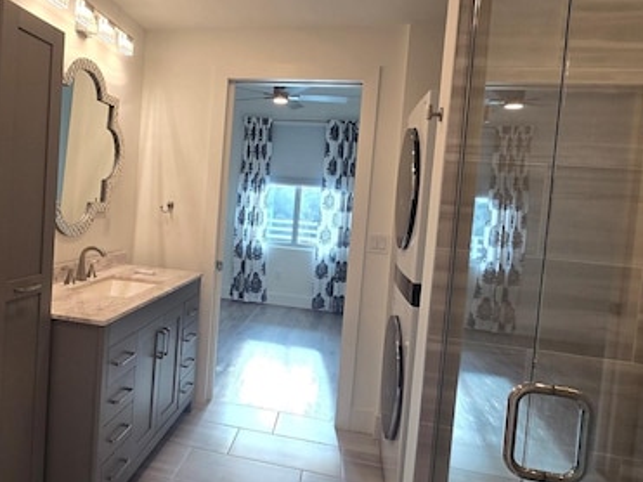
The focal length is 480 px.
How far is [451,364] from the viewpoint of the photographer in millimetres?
1854

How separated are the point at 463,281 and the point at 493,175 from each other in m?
0.39

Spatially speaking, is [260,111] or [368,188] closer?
[368,188]

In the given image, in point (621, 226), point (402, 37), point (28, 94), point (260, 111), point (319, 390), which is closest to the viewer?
point (28, 94)

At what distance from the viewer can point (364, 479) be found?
2581 millimetres

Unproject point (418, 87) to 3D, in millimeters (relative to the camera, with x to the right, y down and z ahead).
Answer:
(532, -898, 2886)

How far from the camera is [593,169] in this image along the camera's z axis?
1707 mm

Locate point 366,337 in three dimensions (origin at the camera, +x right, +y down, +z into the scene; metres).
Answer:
(0.24, 0.58, 3.06)

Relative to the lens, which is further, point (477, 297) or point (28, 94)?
point (477, 297)

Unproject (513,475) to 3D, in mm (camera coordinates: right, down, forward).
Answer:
(587, 743, 1705)

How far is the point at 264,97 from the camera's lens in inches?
201

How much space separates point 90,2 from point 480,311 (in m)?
2.30

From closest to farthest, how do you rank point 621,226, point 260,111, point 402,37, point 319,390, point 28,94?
point 28,94
point 621,226
point 402,37
point 319,390
point 260,111

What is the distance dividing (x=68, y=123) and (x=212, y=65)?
1.09m

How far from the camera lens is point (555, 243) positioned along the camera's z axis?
5.75ft

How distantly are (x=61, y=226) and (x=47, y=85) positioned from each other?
843 millimetres

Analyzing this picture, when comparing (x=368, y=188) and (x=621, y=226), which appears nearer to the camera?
(x=621, y=226)

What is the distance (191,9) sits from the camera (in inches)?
103

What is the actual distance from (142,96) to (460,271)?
2.28 m

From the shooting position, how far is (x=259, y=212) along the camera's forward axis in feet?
19.3

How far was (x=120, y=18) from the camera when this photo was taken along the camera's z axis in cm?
260

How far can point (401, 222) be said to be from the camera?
2423 mm

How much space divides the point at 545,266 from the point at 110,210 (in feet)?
7.30
